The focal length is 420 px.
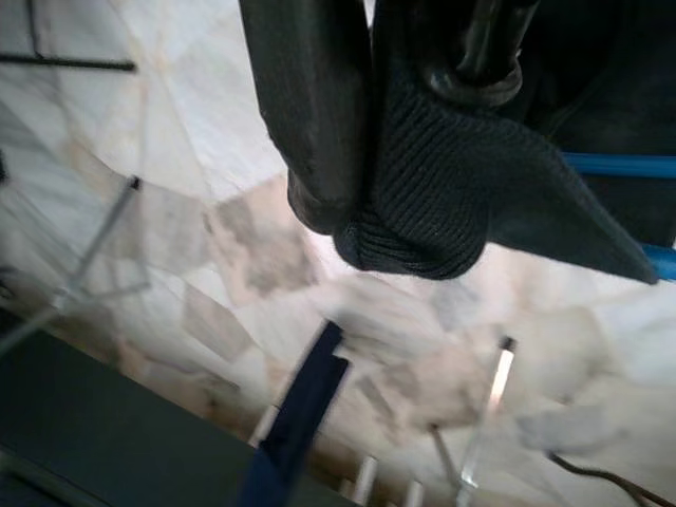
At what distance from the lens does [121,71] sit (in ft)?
3.008

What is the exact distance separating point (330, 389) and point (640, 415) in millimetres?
743

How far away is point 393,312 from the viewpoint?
1.058m

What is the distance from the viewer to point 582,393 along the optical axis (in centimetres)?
100.6

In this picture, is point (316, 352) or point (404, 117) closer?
point (404, 117)

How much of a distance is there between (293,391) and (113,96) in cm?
78.2

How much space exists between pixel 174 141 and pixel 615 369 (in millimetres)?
1136

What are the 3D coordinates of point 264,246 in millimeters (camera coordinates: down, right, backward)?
(-37, -188, -1074)

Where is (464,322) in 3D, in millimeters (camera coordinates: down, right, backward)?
(148, 301, -1006)

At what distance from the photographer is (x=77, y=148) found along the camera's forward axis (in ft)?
3.570

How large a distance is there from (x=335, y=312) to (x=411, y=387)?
0.316m

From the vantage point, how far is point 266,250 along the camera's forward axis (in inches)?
42.45

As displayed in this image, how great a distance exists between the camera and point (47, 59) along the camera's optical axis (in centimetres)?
83.1

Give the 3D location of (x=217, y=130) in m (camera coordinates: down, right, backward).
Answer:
(-0.290, -0.269, -0.928)

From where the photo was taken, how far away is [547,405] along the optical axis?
1.062 metres

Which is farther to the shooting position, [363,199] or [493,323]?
[493,323]

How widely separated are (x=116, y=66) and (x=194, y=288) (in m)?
0.621

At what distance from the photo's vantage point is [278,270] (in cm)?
110.3

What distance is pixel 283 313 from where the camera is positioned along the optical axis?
1190 mm

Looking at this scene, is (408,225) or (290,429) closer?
(408,225)

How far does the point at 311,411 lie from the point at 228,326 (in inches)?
20.88
